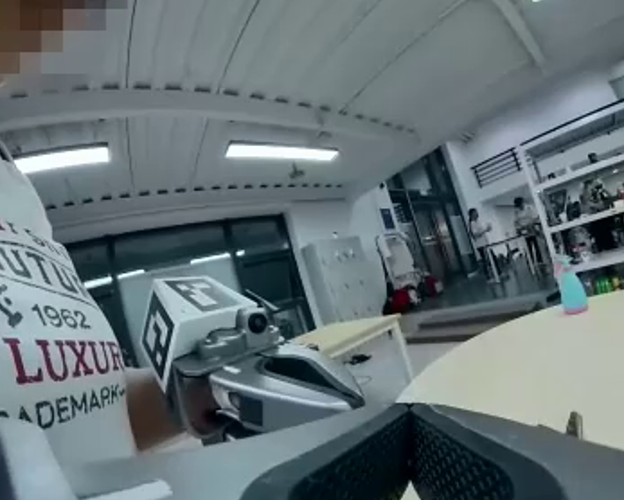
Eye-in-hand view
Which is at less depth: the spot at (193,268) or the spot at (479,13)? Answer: the spot at (479,13)
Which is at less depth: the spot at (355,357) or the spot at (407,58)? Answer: the spot at (407,58)
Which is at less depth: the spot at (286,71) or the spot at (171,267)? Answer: the spot at (286,71)
